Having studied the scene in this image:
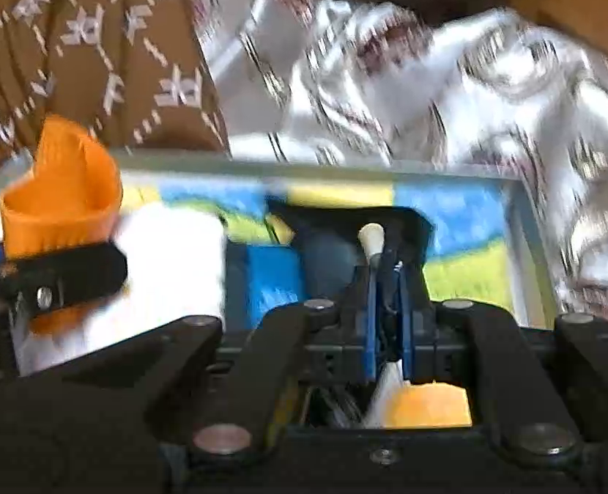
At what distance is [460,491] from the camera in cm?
5.2

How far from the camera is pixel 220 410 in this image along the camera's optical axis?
0.070 metres

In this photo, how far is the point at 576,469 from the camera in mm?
55

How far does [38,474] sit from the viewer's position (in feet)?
0.174

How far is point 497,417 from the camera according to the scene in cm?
6.3

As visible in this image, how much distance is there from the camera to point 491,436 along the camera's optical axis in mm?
61

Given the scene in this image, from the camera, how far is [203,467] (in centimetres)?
6.0

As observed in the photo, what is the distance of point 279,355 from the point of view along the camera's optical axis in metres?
0.086

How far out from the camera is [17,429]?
6.0 centimetres

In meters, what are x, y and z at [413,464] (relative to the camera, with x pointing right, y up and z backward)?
(0.012, -0.025, -0.058)
